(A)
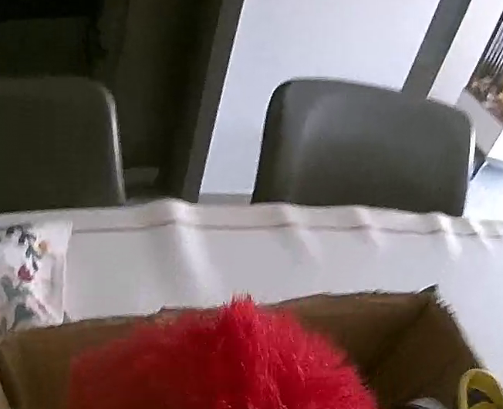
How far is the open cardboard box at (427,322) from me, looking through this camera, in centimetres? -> 25.4 cm
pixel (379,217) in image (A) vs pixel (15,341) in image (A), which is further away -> Pixel (379,217) in image (A)
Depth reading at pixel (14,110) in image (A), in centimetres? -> 40.4 cm
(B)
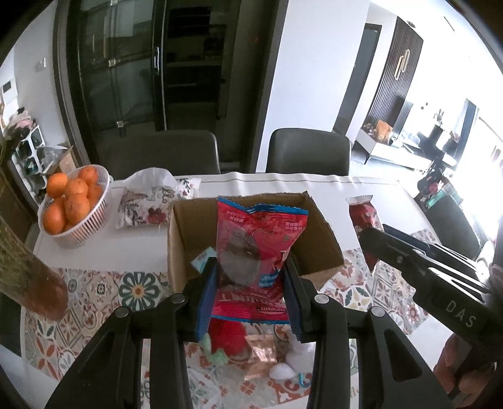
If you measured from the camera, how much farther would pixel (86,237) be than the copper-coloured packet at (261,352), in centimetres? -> 9.5 cm
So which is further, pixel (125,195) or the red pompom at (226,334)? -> Pixel (125,195)
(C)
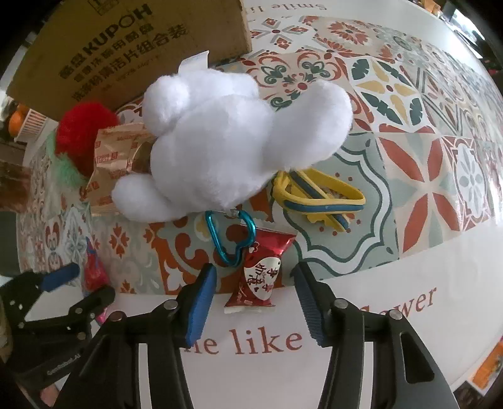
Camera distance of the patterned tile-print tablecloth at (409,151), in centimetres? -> 11.6 cm
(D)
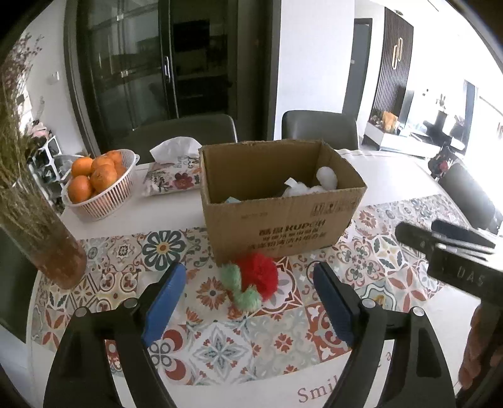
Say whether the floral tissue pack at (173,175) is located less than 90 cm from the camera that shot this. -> Yes
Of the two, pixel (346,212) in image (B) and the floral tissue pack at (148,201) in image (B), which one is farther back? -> Pixel (346,212) in image (B)
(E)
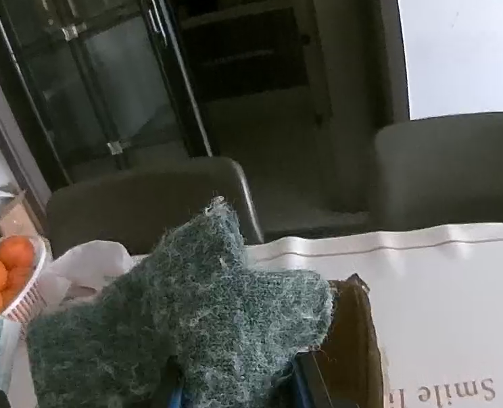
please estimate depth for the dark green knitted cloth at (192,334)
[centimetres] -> 10.6 cm
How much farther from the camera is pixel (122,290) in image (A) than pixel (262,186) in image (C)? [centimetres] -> 29.0 cm
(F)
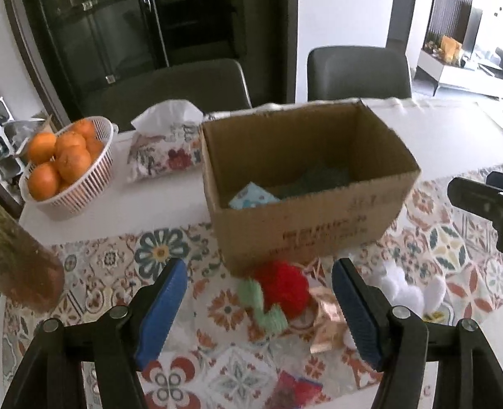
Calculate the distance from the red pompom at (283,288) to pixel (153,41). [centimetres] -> 141.6 cm
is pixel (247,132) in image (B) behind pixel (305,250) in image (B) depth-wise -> Yes
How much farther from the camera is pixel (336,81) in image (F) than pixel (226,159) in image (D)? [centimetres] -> 27.0 cm
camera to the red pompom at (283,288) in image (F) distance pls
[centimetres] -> 27.0 cm
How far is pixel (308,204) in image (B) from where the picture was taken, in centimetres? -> 32.7 cm
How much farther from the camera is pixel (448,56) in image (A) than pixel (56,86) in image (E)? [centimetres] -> 121.9 cm
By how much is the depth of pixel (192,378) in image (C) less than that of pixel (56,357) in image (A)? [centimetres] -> 5.3 cm
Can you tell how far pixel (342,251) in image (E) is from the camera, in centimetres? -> 54.4 cm
